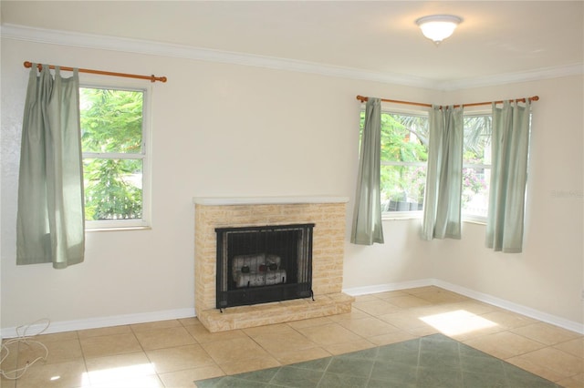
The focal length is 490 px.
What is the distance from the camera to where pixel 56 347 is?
3.75 meters

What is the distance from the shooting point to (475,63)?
460cm

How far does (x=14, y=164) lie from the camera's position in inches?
152

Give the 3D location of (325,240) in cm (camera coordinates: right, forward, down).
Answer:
(34, 494, 47)

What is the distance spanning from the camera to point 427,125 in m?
5.83

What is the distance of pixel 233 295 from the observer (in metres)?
4.44

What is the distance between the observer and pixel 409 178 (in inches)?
229

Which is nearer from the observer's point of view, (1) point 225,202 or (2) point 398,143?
(1) point 225,202

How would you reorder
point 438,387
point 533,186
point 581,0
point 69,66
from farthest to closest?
point 533,186, point 69,66, point 438,387, point 581,0

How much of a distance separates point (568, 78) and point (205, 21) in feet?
11.2

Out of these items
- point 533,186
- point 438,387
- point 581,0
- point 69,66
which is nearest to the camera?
point 581,0

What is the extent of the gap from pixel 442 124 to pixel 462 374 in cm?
303

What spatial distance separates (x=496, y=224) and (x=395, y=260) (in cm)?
123

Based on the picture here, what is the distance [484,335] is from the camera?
4.36 meters

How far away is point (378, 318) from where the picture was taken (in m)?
4.73

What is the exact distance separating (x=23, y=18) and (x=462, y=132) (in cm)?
442

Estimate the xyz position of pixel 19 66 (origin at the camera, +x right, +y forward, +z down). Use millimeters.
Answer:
(-2122, 3814, -992)

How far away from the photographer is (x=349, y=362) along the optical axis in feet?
12.1

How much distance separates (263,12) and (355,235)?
278 centimetres

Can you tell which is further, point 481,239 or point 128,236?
point 481,239

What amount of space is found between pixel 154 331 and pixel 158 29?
2.48 meters

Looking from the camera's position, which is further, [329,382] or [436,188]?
[436,188]

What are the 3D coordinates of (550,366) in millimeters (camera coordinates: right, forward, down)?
(1986, 3758, 1327)
